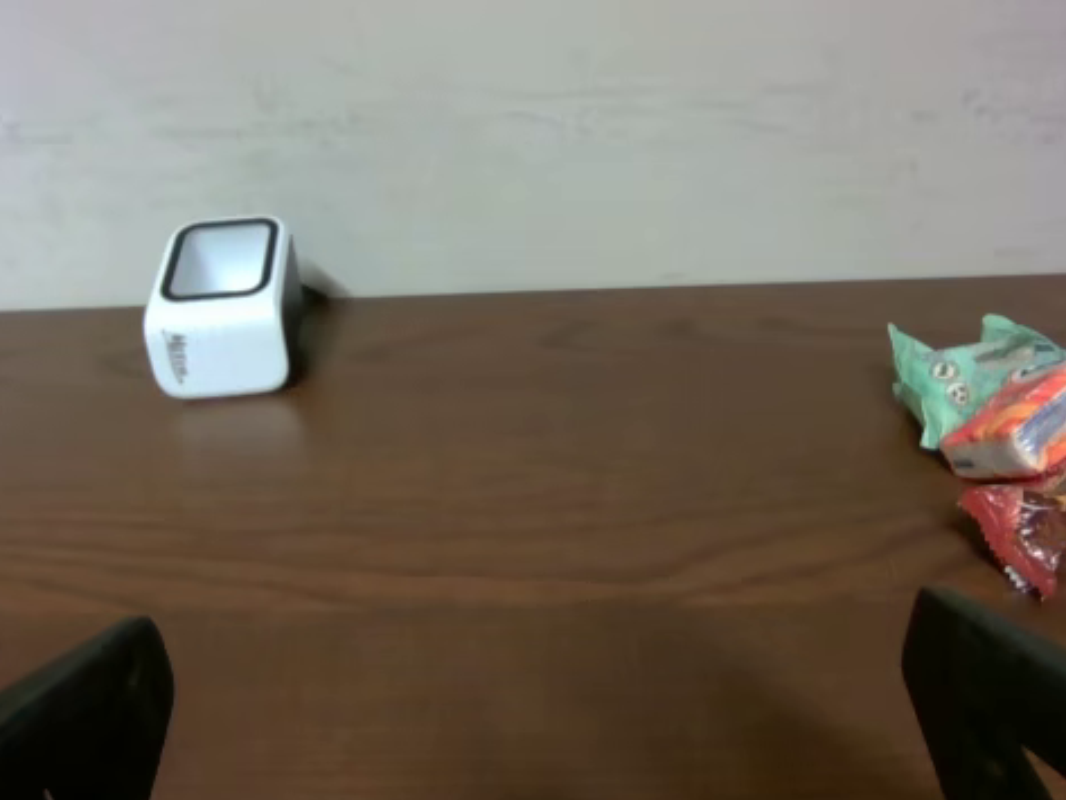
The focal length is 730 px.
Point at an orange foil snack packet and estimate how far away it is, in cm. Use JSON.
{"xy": [1044, 415], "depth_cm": 34.8}
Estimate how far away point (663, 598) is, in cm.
32.6
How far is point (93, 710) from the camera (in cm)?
7.8
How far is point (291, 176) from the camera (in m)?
0.58
